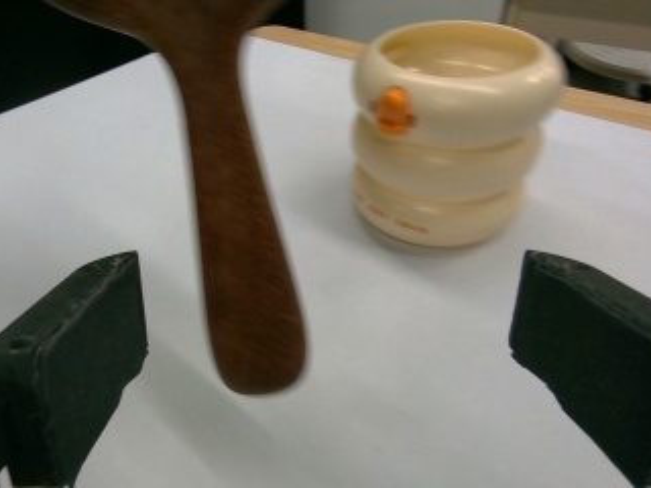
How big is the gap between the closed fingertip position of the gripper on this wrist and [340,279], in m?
0.136

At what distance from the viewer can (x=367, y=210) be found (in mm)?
262

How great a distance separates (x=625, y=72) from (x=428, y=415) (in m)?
1.890

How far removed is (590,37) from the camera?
4.106 feet

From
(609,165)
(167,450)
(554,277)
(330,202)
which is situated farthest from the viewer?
(609,165)

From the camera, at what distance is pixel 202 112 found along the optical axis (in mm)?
103

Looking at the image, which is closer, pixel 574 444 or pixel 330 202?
pixel 574 444

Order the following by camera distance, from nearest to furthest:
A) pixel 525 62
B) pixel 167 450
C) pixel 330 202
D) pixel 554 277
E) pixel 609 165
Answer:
pixel 554 277, pixel 167 450, pixel 525 62, pixel 330 202, pixel 609 165

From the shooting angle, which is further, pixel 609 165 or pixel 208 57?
pixel 609 165

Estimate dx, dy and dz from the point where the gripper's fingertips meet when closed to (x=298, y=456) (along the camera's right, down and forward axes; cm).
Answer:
(-1.1, 7.8, 6.6)

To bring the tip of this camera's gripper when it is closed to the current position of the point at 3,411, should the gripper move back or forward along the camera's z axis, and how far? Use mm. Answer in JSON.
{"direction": "back", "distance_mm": 55}

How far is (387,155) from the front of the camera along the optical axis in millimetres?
230

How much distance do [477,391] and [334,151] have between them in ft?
0.687

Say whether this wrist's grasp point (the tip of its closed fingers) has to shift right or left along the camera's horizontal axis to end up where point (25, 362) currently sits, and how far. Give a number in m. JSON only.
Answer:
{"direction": "left", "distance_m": 0.041}

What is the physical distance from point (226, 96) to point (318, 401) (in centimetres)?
14.1

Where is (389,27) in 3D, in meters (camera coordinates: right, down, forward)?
(0.218, -0.750, 1.548)

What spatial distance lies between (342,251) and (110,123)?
10.69 inches

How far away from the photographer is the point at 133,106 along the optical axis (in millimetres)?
415

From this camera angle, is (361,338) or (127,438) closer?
(127,438)

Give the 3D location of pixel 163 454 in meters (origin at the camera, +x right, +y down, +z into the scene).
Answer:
(-0.067, 0.088, 0.178)

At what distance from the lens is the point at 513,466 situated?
17.7 cm

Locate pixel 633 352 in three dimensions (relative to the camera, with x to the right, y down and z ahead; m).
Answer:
(0.049, 0.017, 0.074)

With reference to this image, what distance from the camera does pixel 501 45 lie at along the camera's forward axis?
24.4 centimetres

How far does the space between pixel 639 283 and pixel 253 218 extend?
22.5cm

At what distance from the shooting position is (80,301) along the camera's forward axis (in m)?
0.070

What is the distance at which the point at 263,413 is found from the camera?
0.191m

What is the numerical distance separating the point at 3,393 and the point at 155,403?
150 mm
